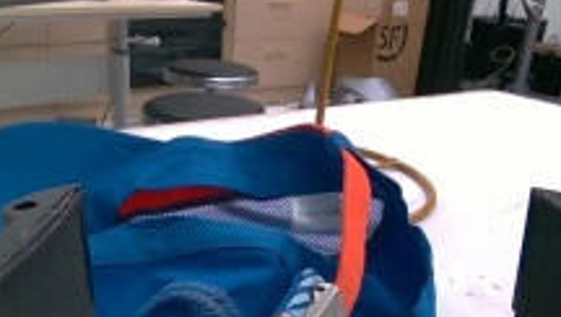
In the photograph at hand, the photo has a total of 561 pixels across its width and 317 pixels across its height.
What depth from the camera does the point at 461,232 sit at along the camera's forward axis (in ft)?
1.068

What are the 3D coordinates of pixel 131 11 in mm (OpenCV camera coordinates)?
(-401, -391, 1511)

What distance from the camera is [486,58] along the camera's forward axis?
3.815m

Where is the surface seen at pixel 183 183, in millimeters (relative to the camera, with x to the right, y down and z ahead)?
(-46, 12, 265)

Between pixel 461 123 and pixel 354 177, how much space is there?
1.278ft

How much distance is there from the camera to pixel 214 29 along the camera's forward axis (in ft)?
9.263

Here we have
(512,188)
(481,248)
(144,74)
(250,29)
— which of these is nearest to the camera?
(481,248)

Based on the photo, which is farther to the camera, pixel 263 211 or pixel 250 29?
pixel 250 29

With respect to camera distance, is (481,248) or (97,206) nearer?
(97,206)

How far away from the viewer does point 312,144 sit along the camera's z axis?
0.893 ft

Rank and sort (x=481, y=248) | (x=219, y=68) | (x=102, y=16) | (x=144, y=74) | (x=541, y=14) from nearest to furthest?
(x=481, y=248)
(x=102, y=16)
(x=219, y=68)
(x=144, y=74)
(x=541, y=14)

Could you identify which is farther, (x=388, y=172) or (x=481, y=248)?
(x=388, y=172)

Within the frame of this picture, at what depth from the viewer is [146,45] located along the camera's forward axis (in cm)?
261.0

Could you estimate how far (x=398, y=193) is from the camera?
9.14 inches

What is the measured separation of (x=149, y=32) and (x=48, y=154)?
246.3cm

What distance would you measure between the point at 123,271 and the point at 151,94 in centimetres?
262.3

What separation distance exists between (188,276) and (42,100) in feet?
6.079

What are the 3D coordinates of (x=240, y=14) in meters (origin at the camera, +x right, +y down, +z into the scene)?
(-0.206, -0.719, 2.866)

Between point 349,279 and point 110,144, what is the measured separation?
161 mm

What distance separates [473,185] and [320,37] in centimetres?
291.5

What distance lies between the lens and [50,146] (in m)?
0.285

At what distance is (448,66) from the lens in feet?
5.220

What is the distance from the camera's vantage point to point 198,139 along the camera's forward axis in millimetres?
286
